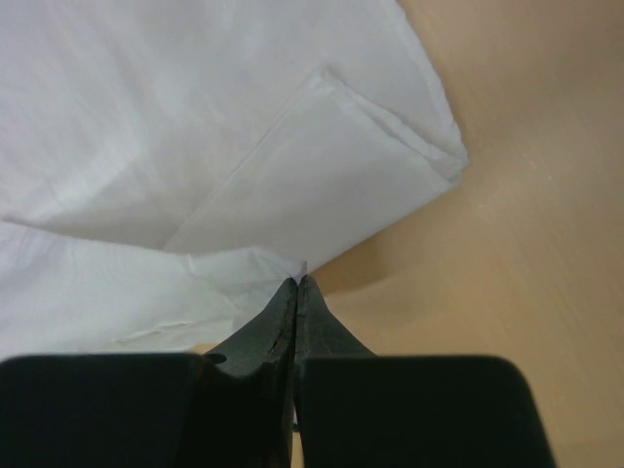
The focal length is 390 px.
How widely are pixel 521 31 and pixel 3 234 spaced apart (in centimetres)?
38.2

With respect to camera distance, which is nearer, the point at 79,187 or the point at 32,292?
the point at 79,187

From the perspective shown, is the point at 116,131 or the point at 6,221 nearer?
the point at 116,131

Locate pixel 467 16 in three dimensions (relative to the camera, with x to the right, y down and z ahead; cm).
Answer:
(7.9, -11.3, 19.5)

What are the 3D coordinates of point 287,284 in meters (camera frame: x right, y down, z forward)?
(-0.009, 0.017, 0.135)

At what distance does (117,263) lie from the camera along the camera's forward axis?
0.29m

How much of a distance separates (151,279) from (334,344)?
23.7 cm

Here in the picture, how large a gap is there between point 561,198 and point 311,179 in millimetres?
144

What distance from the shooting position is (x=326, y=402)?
0.103 feet

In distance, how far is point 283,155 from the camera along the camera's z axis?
0.778 feet

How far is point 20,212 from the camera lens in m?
0.29

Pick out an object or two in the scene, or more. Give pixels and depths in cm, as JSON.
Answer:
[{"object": "white cloth", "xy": [195, 127], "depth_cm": 24.2}]

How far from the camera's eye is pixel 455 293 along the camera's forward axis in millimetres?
251

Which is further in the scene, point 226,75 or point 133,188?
point 133,188

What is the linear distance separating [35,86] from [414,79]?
0.24 m

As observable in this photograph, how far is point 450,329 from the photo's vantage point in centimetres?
26.0

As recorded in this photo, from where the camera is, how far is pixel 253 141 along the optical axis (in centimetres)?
23.8

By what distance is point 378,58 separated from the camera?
20.7 centimetres
